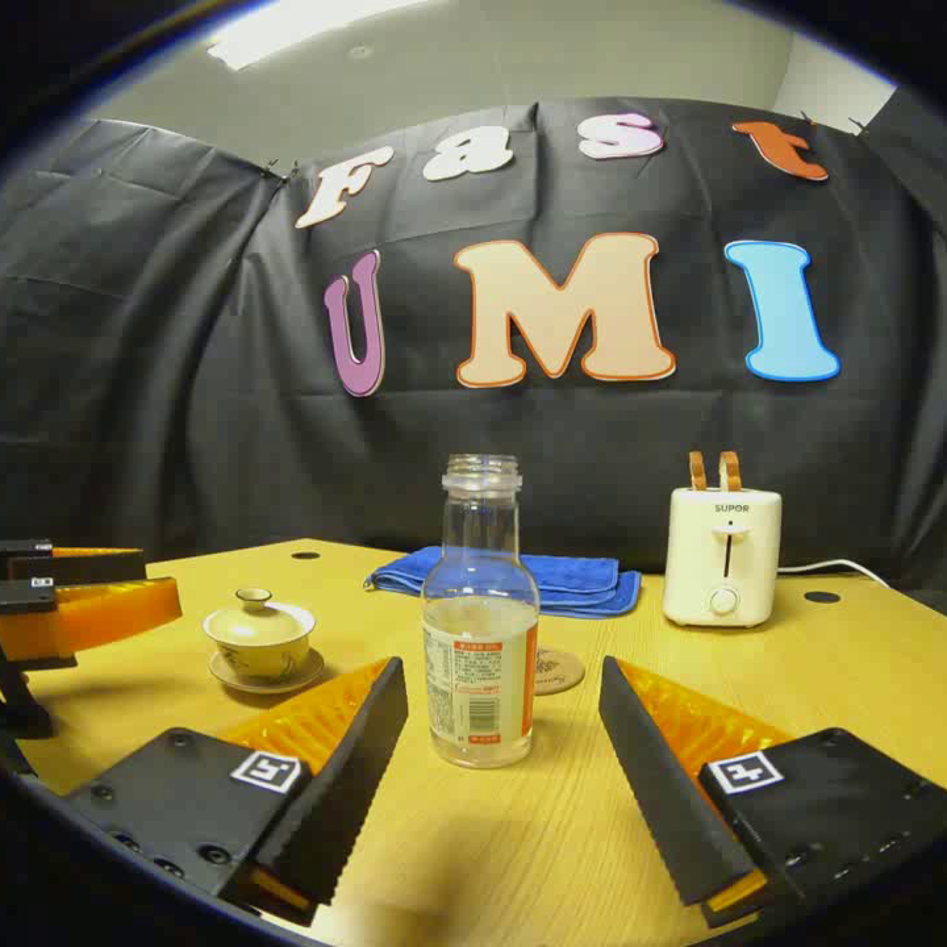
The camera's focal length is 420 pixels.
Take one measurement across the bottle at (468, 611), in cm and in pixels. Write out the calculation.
Real size ≈ 5.6 cm
Opposite edges: (421, 614), (538, 608)
Size in pixels = sqrt((538 - 421)^2 + (614 - 608)^2) = 117 px
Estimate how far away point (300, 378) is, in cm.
85.4
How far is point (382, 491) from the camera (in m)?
0.81
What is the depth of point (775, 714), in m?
0.22
